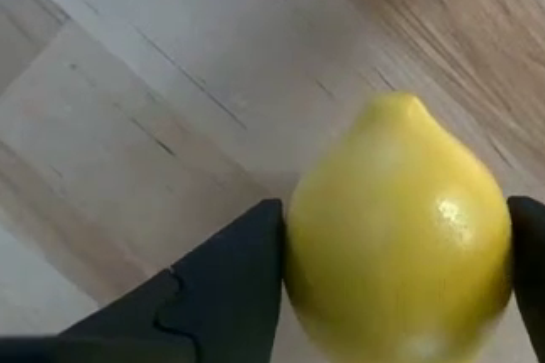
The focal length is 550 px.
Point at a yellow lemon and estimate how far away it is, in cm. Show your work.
Pixel: (395, 240)
Edges: (311, 166), (485, 340)
Size in pixels = √((485 - 311)² + (340 - 166)²) = 246 px
True size ≈ 4.5 cm
Depth = focal length × true size / size in pixels = 550 × 4.5 / 246 = 10.1 cm
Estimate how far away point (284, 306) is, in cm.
12.7
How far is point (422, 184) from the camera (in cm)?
9.5
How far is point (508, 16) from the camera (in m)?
0.13
